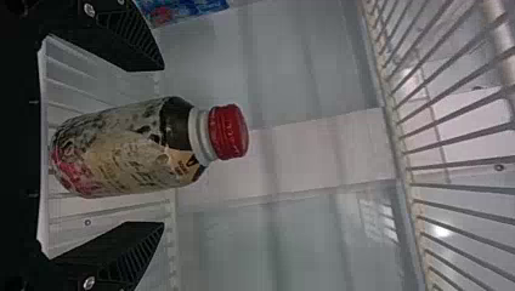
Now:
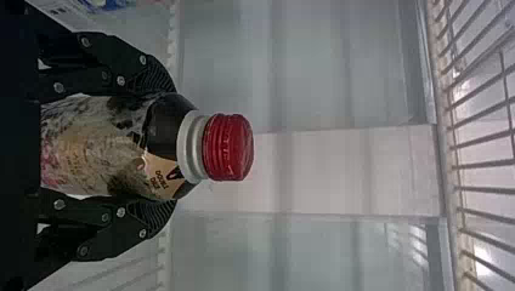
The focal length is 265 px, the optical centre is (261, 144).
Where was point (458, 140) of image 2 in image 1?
[400, 116]
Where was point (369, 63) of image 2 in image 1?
[328, 64]
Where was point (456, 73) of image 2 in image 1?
[393, 65]
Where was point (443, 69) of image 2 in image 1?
[384, 64]
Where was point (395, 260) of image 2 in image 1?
[368, 219]
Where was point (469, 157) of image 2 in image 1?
[408, 127]
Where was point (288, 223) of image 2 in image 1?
[278, 204]
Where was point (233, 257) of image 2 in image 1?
[235, 241]
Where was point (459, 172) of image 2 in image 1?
[404, 141]
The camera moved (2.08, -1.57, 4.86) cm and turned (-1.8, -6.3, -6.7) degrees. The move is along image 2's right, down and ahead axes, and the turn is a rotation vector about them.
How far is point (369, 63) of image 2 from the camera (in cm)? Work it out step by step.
In image 1: (328, 64)
Lens distortion: small
Without the rotation = (328, 64) rotated by (1.8, 6.3, 6.7) degrees = (371, 62)
Disparity in x = 371 − 369 = 2 px, too small to triangulate
Estimated depth ≈ 27.9 cm
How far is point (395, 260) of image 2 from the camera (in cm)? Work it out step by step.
In image 1: (368, 219)
Lens distortion: small
Without the rotation = (368, 219) rotated by (1.8, 6.3, 6.7) degrees = (393, 228)
Disparity in y = 228 − 260 = -32 px
Pixels from centre = 228 − 144 = 84 px
Depth = (focal length × move down − pixels from centre × move ahead) / disparity = (265 × (-1.57) − 84 × 4.86) / (-32) = (-416.05 − 408.24) / (-32) = -824.29 / (-32) = 25.8 cm
